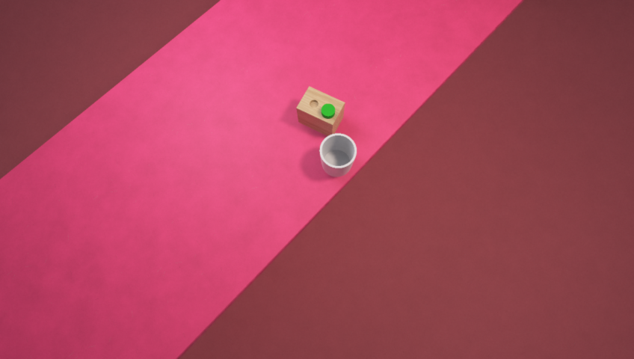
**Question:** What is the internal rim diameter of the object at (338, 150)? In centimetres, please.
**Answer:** 7 cm

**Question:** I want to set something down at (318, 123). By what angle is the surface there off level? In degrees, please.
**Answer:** 89°

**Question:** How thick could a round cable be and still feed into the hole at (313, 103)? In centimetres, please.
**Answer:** 2 cm

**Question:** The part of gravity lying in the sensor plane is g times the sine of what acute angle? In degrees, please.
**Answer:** 16°

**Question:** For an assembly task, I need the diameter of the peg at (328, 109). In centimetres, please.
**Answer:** 3 cm

